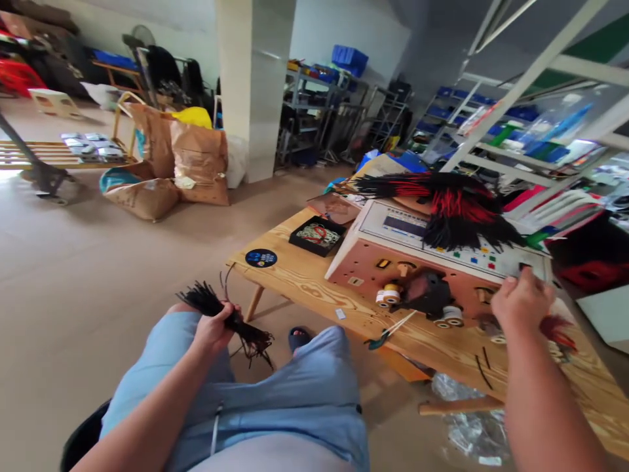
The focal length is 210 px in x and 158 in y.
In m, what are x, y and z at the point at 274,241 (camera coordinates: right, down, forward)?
(-0.140, 0.026, 0.722)

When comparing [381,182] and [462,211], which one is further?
[381,182]

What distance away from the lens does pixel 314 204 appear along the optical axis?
1010 millimetres

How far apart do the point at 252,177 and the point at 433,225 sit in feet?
8.040

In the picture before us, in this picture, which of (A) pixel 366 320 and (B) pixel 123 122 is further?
(B) pixel 123 122

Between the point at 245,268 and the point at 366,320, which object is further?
the point at 245,268

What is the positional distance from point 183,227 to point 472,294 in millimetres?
1860

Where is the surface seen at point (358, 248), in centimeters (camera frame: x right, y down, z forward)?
(9.9, 3.7, 45.5)

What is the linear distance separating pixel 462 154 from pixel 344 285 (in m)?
0.706

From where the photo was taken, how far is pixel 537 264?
1.493 ft

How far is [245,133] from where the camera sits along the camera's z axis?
198.9 cm

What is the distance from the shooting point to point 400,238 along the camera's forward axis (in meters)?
0.450

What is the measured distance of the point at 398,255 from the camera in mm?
439

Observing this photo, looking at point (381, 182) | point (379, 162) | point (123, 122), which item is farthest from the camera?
point (123, 122)

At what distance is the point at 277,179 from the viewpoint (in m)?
2.777

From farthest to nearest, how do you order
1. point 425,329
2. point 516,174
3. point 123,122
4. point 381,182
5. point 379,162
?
point 123,122, point 379,162, point 516,174, point 425,329, point 381,182

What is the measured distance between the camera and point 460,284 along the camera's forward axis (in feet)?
1.448

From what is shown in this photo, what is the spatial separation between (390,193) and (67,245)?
236.4 centimetres

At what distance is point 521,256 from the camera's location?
0.463 metres

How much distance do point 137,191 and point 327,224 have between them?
1.696 metres

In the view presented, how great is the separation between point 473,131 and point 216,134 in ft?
5.719

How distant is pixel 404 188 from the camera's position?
51.9cm

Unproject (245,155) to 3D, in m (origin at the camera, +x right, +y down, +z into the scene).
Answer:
(-0.718, -1.110, 2.207)
